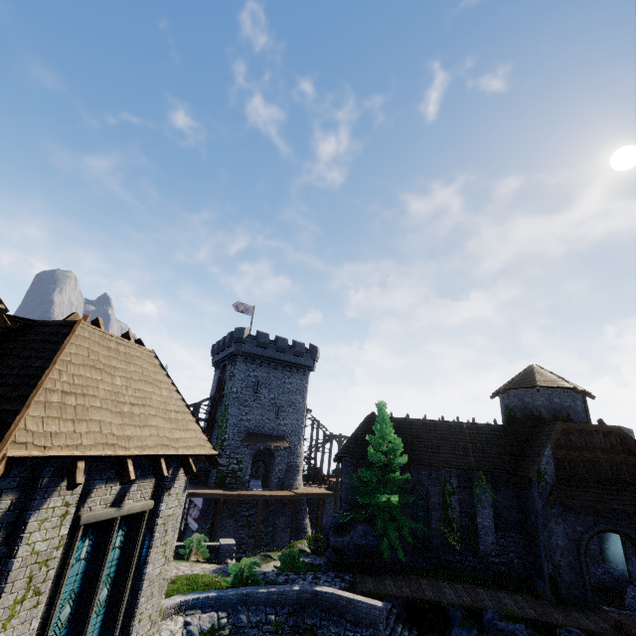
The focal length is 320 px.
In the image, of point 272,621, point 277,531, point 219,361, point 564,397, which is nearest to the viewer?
point 272,621

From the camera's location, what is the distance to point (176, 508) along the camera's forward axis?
9875 millimetres

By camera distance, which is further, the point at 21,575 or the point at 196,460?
the point at 196,460

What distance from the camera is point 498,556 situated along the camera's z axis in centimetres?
1969

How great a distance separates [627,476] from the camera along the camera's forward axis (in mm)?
17688

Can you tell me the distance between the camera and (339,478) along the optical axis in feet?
152

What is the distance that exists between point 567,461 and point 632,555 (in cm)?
665

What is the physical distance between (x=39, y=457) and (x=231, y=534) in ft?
103

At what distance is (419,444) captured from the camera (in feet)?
76.8

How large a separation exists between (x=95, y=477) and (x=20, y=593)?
83.4 inches

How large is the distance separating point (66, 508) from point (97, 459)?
1107 mm

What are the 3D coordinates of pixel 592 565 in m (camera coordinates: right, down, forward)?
(19.37, 17.48, 22.42)

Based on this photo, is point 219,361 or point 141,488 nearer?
point 141,488

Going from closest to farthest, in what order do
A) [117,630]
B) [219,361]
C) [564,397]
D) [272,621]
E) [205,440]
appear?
[117,630]
[205,440]
[272,621]
[564,397]
[219,361]

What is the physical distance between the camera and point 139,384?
9633 millimetres

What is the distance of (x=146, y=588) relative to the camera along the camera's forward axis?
869cm

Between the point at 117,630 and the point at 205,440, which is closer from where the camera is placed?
the point at 117,630

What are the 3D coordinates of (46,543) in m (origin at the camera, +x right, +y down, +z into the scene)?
(-5.30, 4.39, 6.20)

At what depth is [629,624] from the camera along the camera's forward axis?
13656 millimetres

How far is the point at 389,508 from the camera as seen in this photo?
69.5 ft

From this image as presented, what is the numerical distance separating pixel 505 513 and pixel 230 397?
88.1ft

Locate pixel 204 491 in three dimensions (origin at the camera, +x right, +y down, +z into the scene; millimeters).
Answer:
(-10578, 16121, 29562)

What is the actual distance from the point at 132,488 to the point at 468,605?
1637 cm
